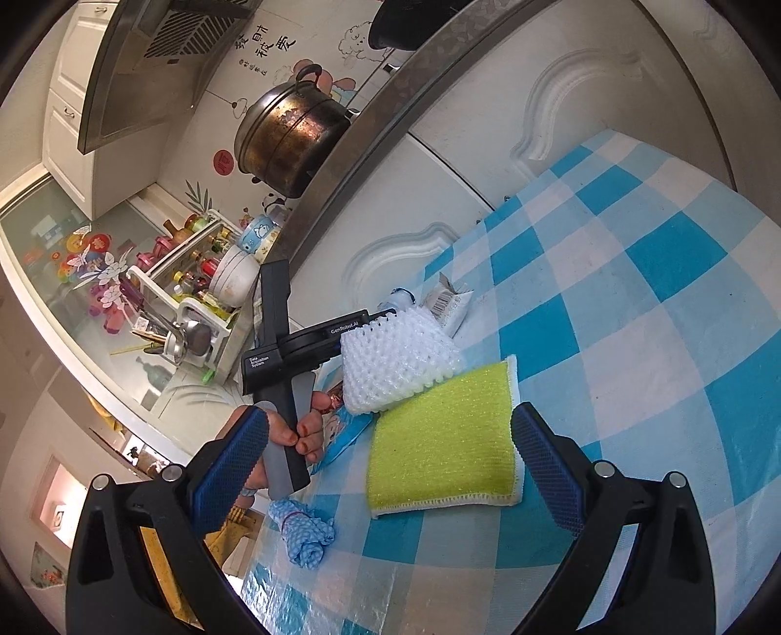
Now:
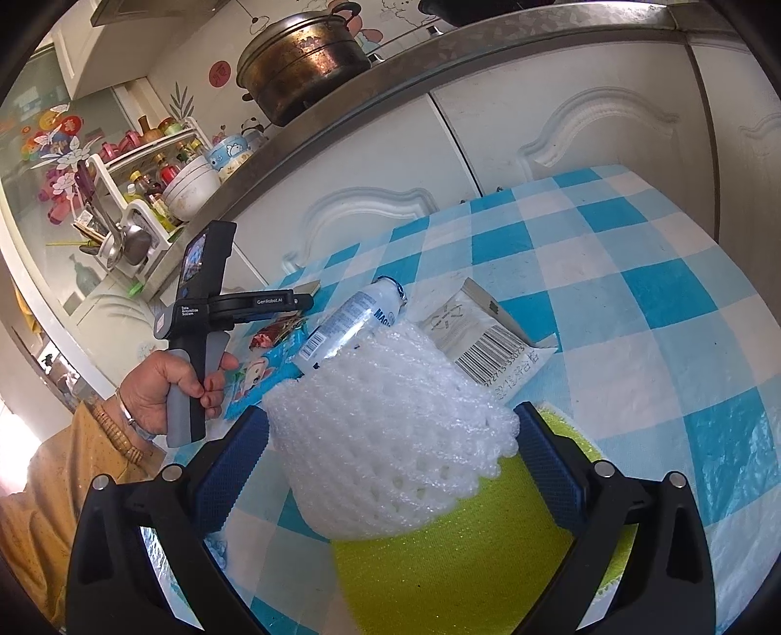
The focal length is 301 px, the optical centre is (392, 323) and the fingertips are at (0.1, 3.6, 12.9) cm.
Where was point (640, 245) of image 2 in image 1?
[640, 212]
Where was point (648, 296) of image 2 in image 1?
[655, 266]
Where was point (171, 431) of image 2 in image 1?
[271, 483]
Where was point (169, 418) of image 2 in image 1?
[267, 471]
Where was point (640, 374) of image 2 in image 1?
[657, 354]
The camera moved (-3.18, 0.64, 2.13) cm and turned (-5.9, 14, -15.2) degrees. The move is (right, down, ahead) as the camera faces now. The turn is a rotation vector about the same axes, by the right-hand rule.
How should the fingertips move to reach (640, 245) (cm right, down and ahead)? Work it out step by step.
Match in image 1: (640, 212)
Lens distortion: significant, but it mostly cancels in the depth
Without the rotation = (640, 212) rotated by (5.9, -14, 15.2) degrees = (561, 249)
Disparity in x = 561 - 640 = -79 px
Pixels from centre = 561 - 392 = 169 px
Depth = (focal length * move right - pixels from centre * move ahead) / disparity = (301 * (-3.18) - 169 * 2.13) / (-79) = (-957.18 - 359.97) / (-79) = -1317.15 / (-79) = 16.7 cm
Right of the camera ~ 19.1 cm
Down from the camera ~ -6.0 cm
From the fingertips = (right, down, depth) - fingertips = (19.1, -6.0, 16.7) - (0.1, 3.6, 12.9) = (19.0, -9.6, 3.8) cm
Between the fingers? no
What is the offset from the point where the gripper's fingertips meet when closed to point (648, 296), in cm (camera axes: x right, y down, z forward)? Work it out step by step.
Match in image 1: (655, 266)
Lens distortion: too large to triangulate
Depth by eye ~ 13.5 cm
Right of the camera ~ 15.9 cm
Down from the camera ~ -1.7 cm
From the fingertips = (right, down, depth) - fingertips = (15.9, -1.7, 13.5) - (0.1, 3.6, 12.9) = (15.8, -5.3, 0.6) cm
Between the fingers? no
